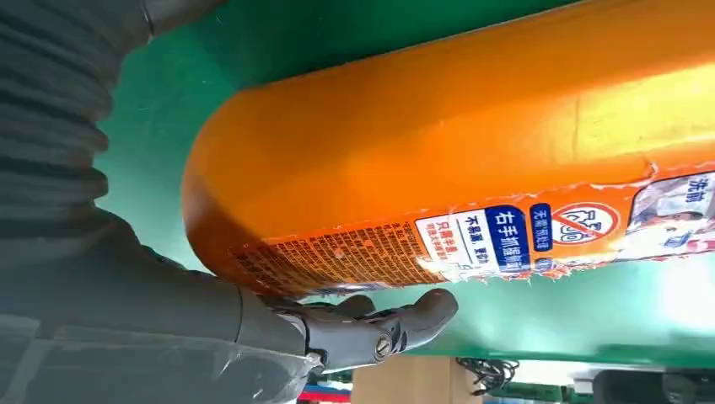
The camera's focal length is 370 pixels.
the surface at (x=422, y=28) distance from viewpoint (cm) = 9.9
